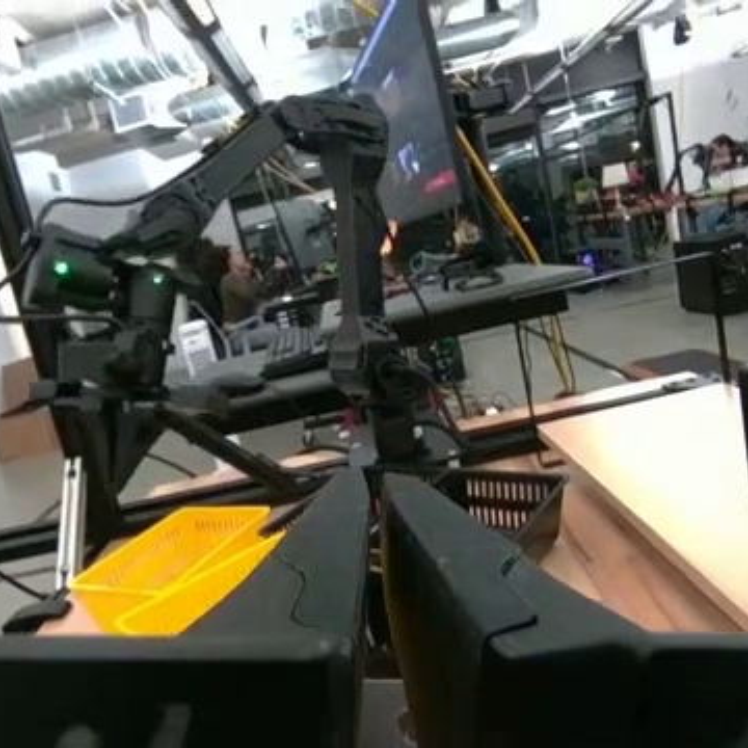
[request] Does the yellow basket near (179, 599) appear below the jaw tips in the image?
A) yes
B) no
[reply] A)
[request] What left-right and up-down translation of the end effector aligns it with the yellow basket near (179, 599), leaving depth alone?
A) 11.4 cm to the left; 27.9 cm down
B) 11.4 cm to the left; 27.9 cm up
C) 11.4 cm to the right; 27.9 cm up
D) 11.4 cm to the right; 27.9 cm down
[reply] A)
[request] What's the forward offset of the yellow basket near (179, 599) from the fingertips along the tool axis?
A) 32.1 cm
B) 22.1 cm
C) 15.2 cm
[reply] A)
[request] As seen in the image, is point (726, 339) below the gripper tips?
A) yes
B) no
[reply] B)
